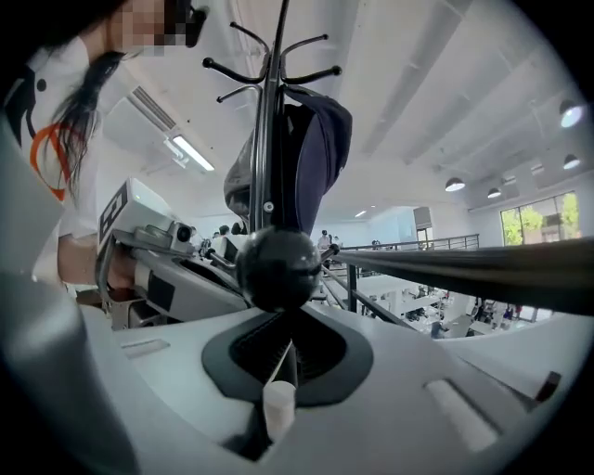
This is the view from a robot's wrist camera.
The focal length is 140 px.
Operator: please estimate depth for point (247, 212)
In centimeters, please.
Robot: 20.5
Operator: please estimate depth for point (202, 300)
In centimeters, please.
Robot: 8.4
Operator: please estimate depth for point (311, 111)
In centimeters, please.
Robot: 12.1
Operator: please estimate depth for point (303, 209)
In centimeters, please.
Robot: 11.2
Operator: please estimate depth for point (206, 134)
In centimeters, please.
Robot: 237.2
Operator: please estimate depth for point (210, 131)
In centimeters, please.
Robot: 232.3
